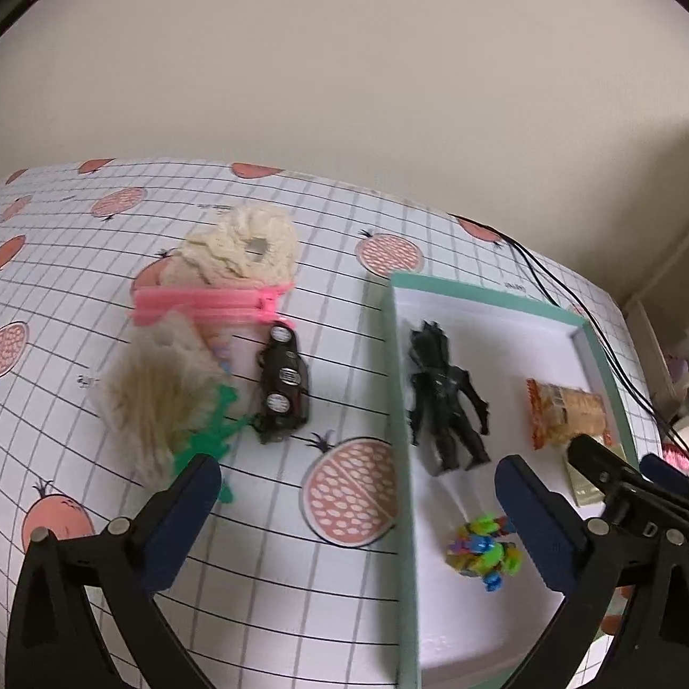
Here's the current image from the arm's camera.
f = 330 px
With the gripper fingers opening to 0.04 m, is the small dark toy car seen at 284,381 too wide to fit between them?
Nope.
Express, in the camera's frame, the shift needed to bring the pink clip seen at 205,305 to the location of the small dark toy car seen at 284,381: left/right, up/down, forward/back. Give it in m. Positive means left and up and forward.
[-0.052, -0.045, -0.007]
